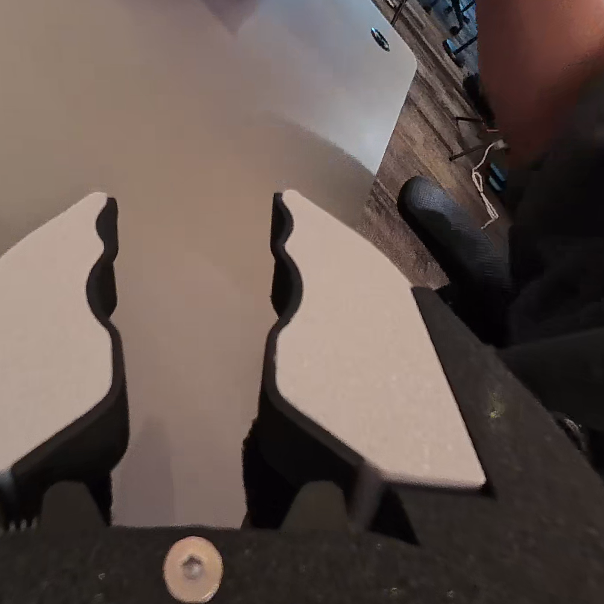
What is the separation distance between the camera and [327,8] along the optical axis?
1.644ft

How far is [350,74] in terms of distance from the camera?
47.5cm

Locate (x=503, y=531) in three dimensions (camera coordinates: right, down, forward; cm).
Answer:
(2.1, 2.5, 6.6)

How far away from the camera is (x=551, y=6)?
355 millimetres

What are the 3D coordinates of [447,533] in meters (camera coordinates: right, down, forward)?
(0.015, 0.025, 0.065)

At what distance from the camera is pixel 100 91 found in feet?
0.752

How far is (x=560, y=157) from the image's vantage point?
36.1 cm

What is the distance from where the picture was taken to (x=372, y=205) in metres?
1.958

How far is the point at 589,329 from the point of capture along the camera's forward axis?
1.139 ft

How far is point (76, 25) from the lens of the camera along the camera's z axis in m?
0.231

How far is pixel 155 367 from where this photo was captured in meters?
0.206

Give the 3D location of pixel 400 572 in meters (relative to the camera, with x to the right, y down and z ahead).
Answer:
(0.009, 0.026, 0.056)
